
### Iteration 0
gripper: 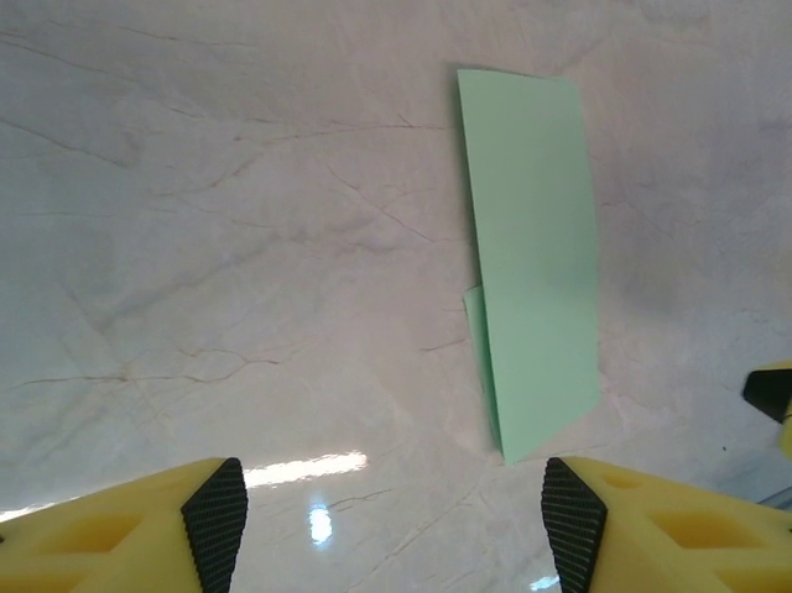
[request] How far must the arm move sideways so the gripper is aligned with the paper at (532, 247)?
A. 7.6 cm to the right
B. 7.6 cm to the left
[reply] A.

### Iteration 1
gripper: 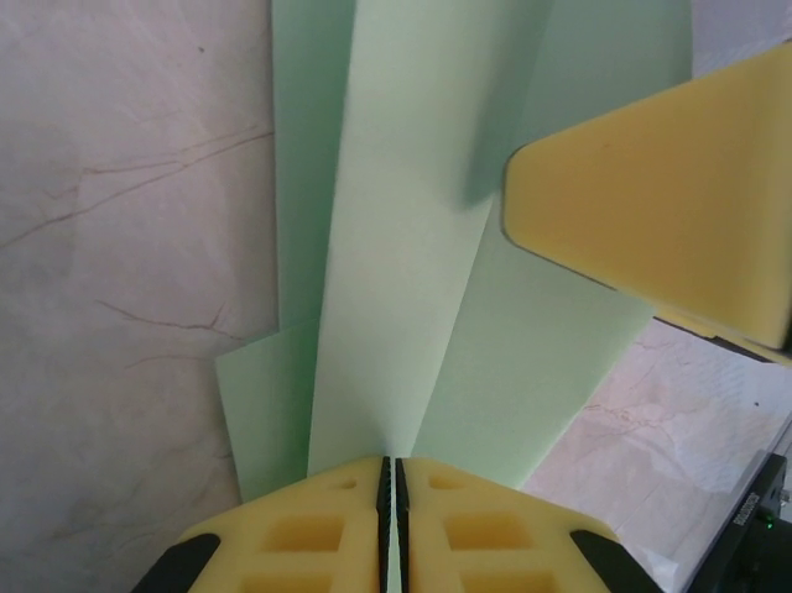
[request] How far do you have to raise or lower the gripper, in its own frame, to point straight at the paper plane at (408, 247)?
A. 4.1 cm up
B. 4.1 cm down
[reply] A.

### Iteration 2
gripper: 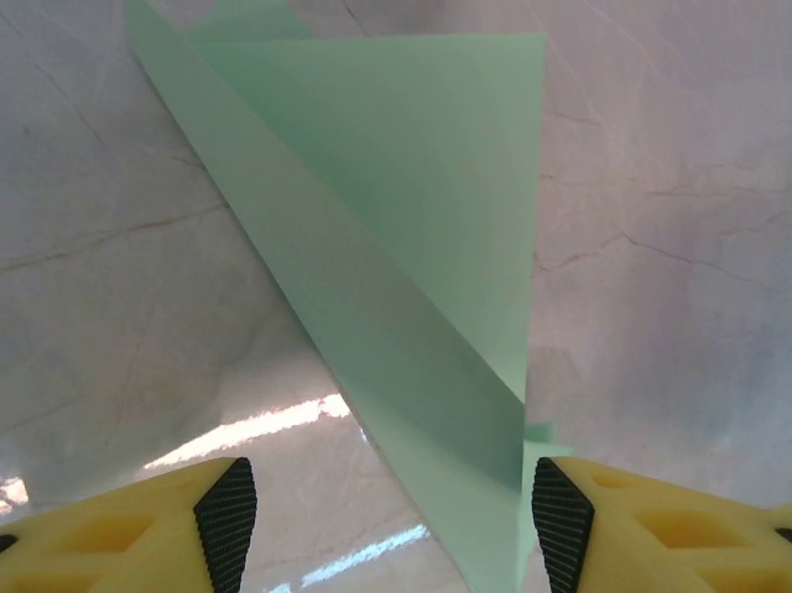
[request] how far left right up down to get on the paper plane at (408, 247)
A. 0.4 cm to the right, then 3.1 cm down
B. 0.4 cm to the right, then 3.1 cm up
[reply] B.
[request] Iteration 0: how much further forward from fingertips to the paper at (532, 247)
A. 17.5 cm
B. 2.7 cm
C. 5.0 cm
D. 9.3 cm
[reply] A.
